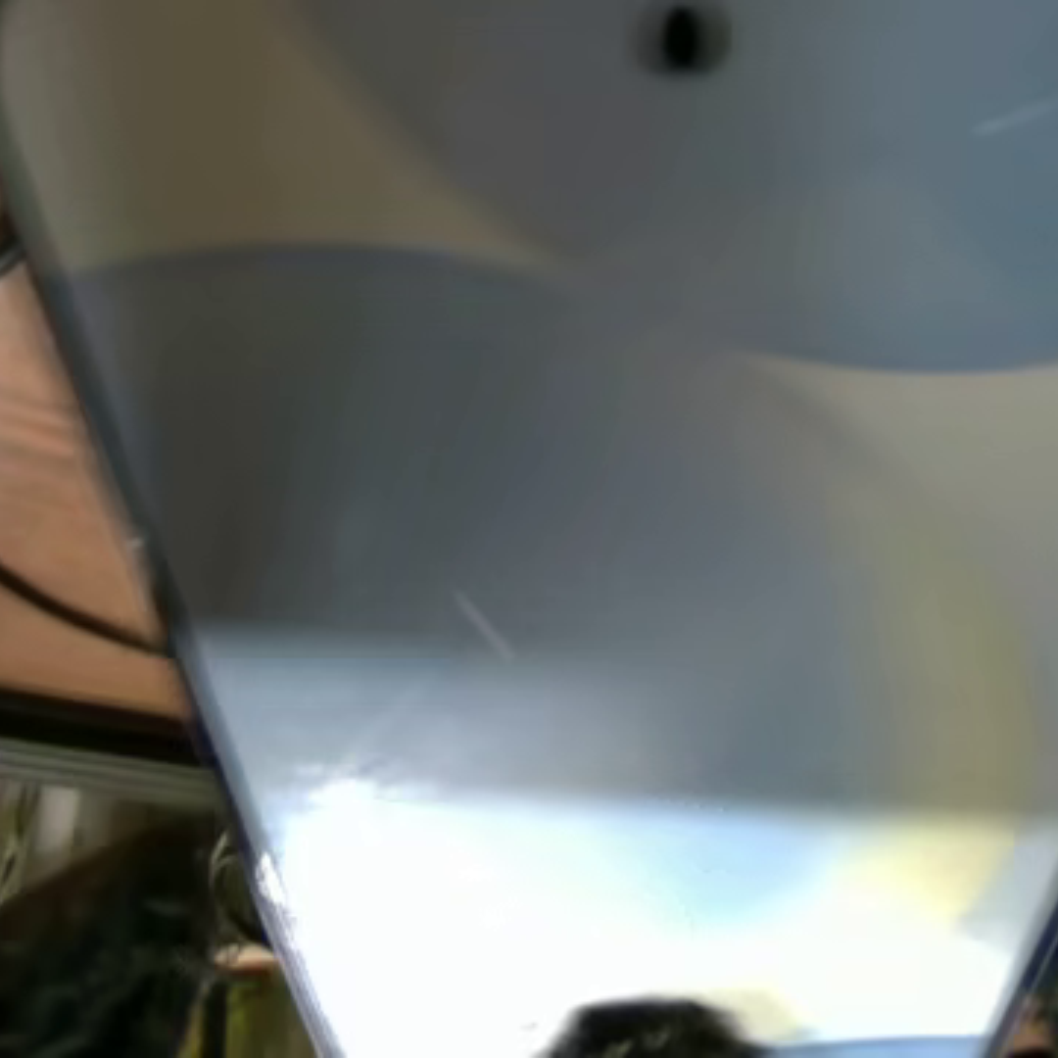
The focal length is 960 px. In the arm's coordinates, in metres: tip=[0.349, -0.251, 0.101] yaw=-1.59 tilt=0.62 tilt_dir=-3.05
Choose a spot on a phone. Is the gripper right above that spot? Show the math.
Phone: pixel (686, 351)
Going straight down, the gripper lands at: (585, 128)
Error right in the picture ≈ 0.005 m
Error up in the picture ≈ 0.053 m (measured in the arm's xy plane; from this camera angle, the point appears below the landing spot)
Picture right, in the arm's axes = (cos(yaw), sin(yaw)) = (cos(-1.59), sin(-1.59)) = (-0.019, -1.000)
Picture up, in the arm's axes = (-sin(yaw), cos(yaw)) = (1.000, -0.019)
Move = error right × picture right + error up × picture up = 0.005 × (-0.019, -1.000) + 0.053 × (1.000, -0.019) = (0.053, -0.006) m
Target = tip + move = (0.349, -0.251) + (0.053, -0.006) = (0.402, -0.257) m
Length of the move = √(0.053² + (-0.006)²) = 0.053 m
Lined up (within 0.02 m)? 0.053 ≥ 0.02, so no
